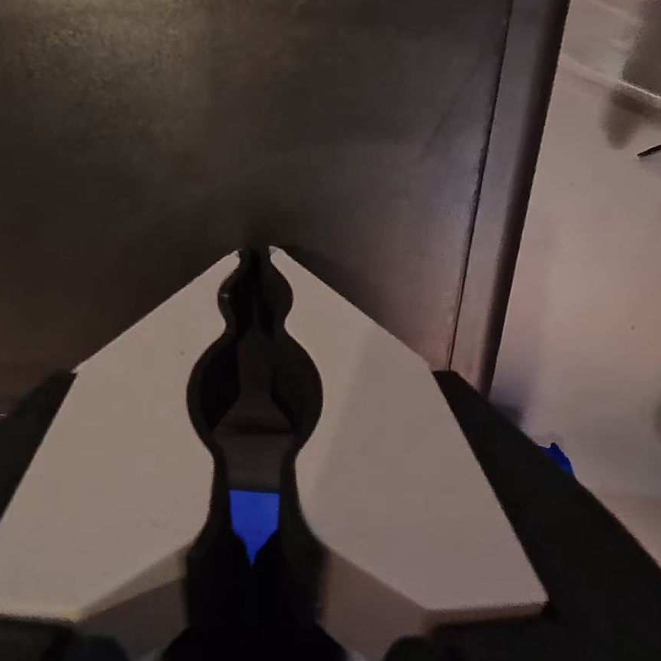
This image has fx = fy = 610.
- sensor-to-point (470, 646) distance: 6.4 centimeters
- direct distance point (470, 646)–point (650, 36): 36.3 centimeters
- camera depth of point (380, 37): 13.3 centimeters
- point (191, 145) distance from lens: 14.0 centimeters
